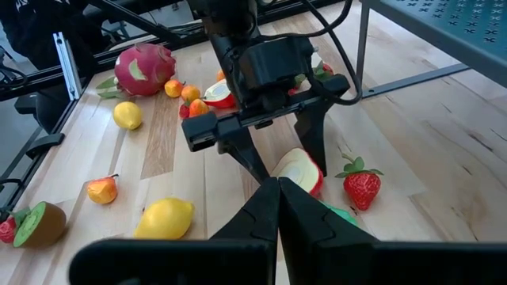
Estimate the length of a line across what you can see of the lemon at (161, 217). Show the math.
Real size ≈ 4.8 cm
Edge pixels: (141, 217), (190, 219)
Size in the image = √((190 - 141)² + (219 - 217)²) = 49 px
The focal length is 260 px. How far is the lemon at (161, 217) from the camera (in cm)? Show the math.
Distance from the camera = focal length · real size / size in the image = 260 · 4.8 / 49 = 25.5 cm
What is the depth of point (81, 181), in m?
0.360
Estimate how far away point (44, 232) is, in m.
0.275
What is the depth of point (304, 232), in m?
0.064
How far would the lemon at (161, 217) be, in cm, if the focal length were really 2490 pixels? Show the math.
Distance from the camera = focal length · real size / size in the image = 2490 · 4.8 / 49 = 243.9 cm
